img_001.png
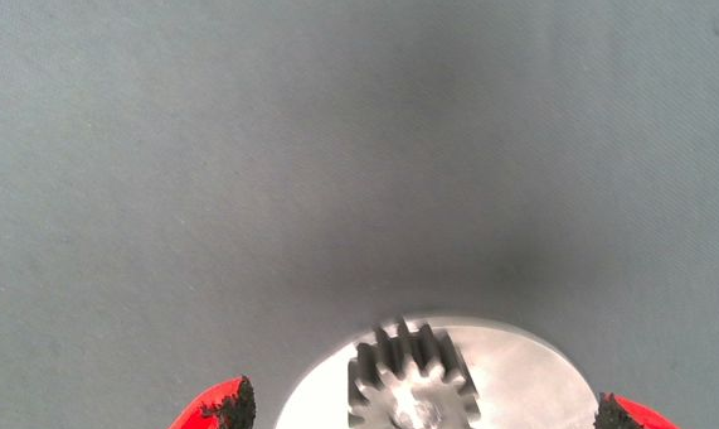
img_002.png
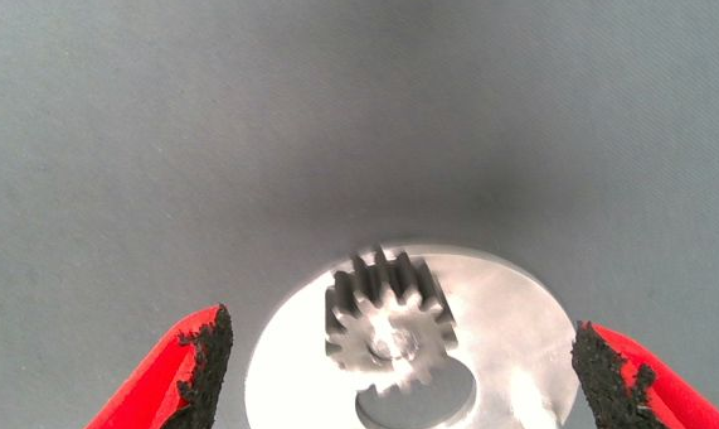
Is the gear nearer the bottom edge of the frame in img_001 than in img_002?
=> yes
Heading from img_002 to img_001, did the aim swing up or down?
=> up
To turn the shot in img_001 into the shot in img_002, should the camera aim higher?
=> no
